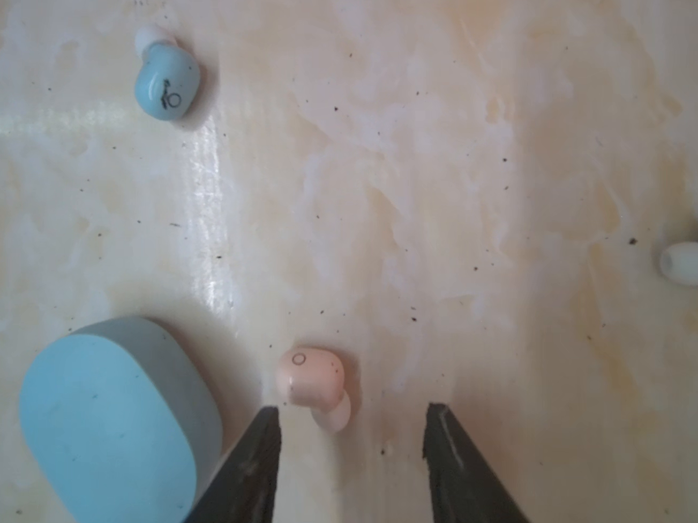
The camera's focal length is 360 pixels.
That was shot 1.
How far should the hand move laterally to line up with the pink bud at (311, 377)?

left by 0.013 m

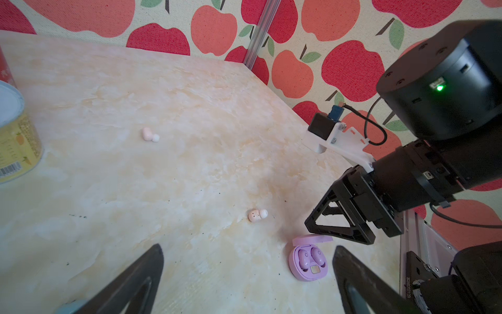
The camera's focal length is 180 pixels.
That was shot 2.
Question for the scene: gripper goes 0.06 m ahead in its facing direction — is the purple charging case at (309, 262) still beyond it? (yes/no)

yes

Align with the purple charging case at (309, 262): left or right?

right

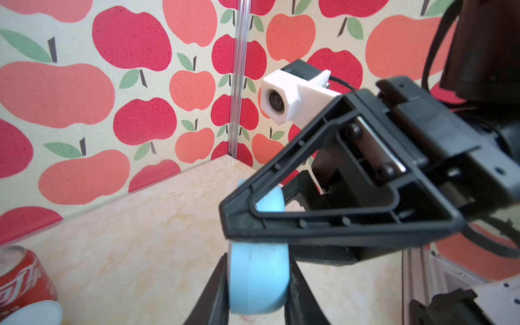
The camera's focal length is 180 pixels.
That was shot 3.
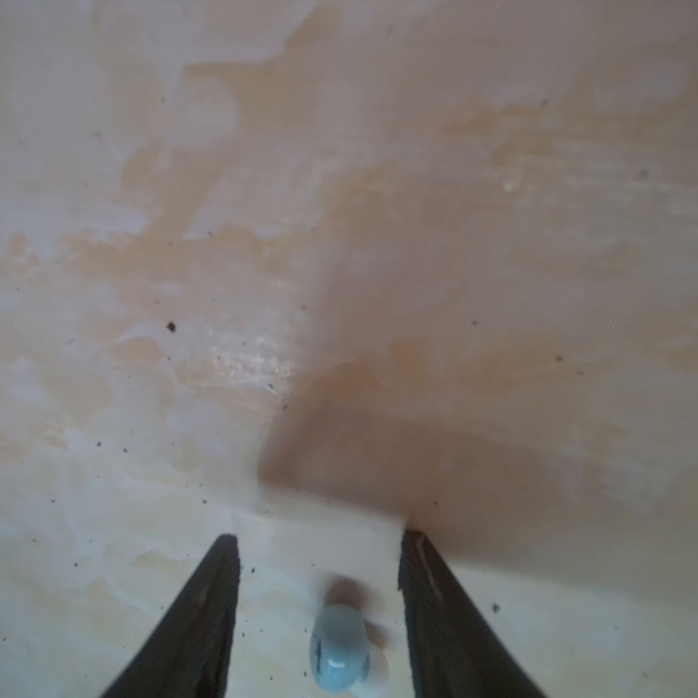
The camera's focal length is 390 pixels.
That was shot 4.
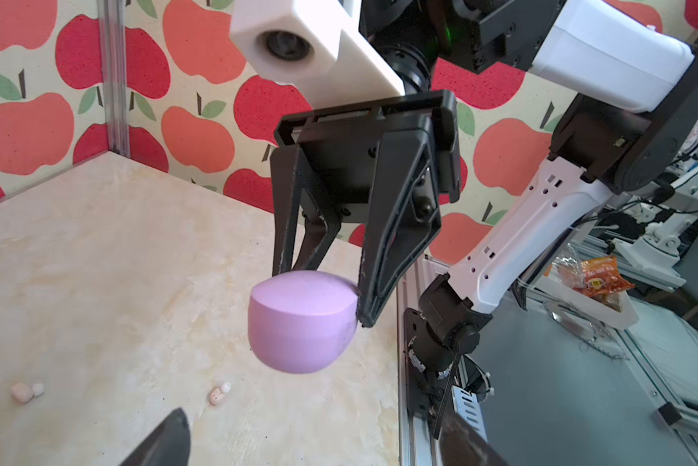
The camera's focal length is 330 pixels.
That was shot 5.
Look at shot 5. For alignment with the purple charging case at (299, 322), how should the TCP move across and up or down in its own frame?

left by 0.005 m, up by 0.011 m

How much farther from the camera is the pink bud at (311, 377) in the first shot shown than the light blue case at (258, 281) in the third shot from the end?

0.039 m

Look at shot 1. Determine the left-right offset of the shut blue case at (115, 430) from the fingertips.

left by 0.063 m

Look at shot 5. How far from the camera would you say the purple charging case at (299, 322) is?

0.115 m

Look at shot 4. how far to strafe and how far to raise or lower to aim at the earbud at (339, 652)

right by 0.005 m, down by 0.026 m

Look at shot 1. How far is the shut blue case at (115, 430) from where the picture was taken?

0.096 m

